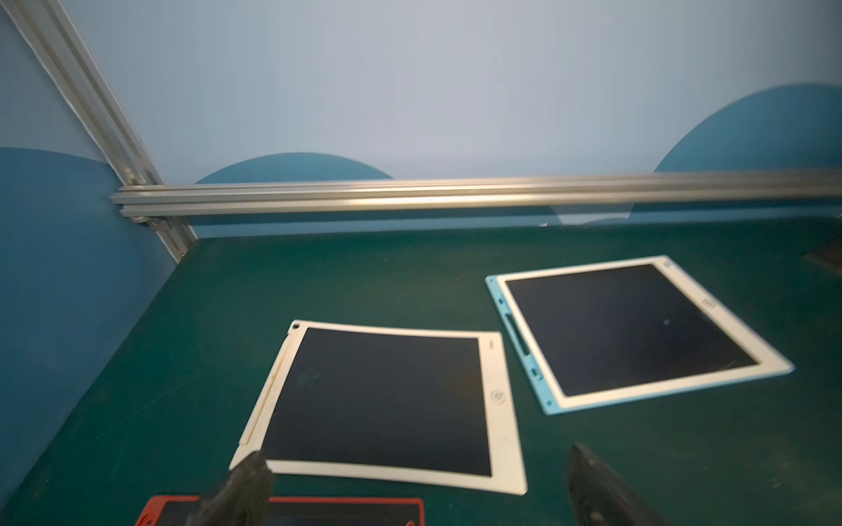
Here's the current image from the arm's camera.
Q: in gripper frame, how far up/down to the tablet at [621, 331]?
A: 0.113 m down
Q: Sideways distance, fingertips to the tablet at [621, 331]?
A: 0.234 m to the right
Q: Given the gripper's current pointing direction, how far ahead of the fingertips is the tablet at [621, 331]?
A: Roughly 0.213 m
